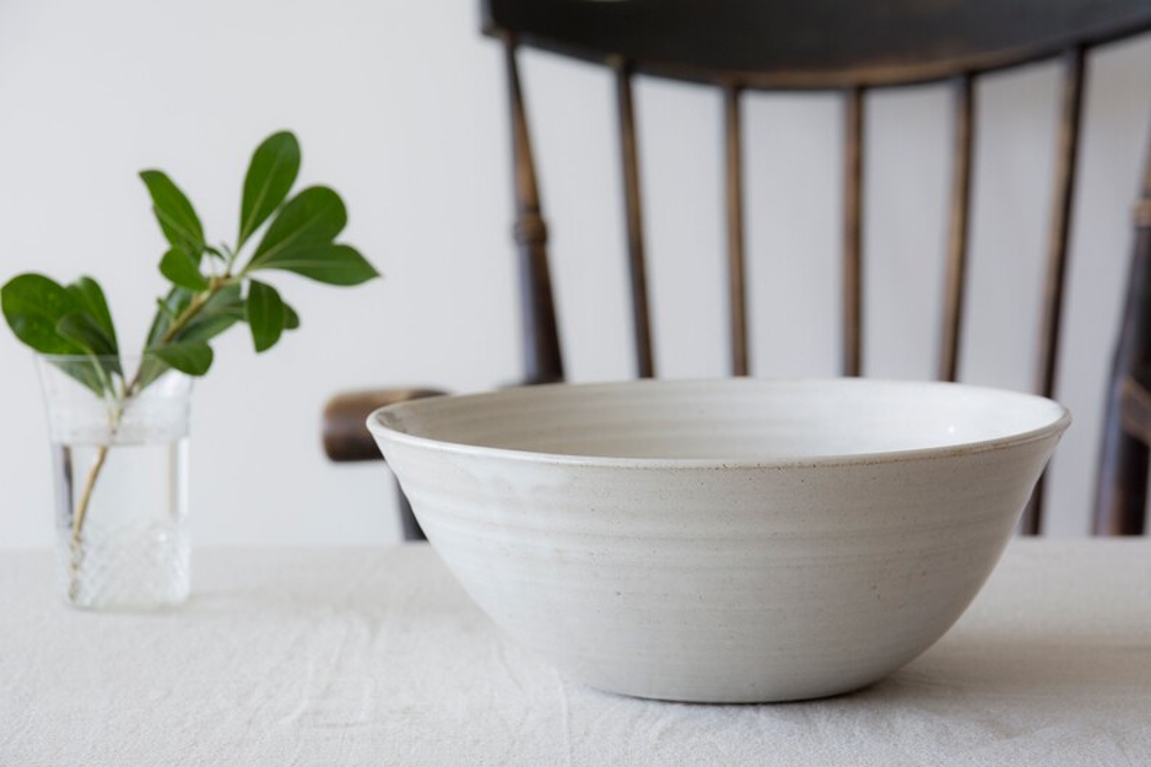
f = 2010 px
Quick sanity check: the plant stem located at (115,425) more than 170 centimeters out from the camera? Write 1 for yes and 0 for no.
0
Work out how far the chair spindle located at (1060,245) is from the camera's viewpoint. Measure in centimetres. Round it.
Looks like 136 centimeters.
which of the bowl rim located at (709,464) and the clear glass tumbler located at (119,480) does the camera see from farther away
The clear glass tumbler is further away.
If you measured from the camera, would the surface at (832,79) or the white ceramic bowl located at (722,524) be closer?
The white ceramic bowl located at (722,524) is in front.
For this image, is the surface at (134,36) less than 400 centimeters away from the camera? Write 1 for yes and 0 for no.
1
How far from the camera would you say the surface at (408,10) is? Measure in centimetres. Round it.
The surface at (408,10) sits about 166 centimeters away.
What's the z-distance of the surface at (171,450) from the camera? Measure in centimetres. Round it.
94 centimeters from the camera.
